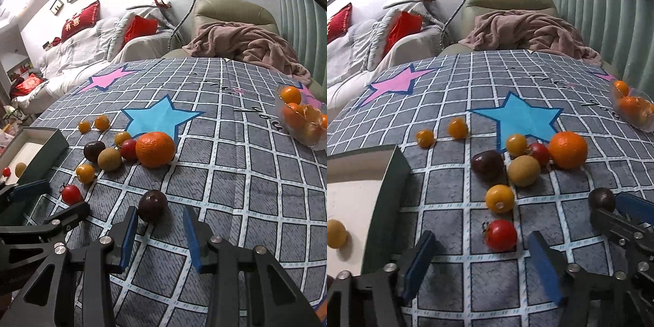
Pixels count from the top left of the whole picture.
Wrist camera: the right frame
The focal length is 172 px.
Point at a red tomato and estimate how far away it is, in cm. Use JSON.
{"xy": [501, 235], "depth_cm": 10.9}
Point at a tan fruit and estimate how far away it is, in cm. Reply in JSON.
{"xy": [523, 171], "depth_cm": 13.4}
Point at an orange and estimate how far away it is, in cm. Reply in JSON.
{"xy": [567, 150], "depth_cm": 13.5}
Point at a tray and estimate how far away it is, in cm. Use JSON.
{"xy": [387, 198], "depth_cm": 11.7}
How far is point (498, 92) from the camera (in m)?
0.239
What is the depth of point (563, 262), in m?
0.080
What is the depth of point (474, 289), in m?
0.105
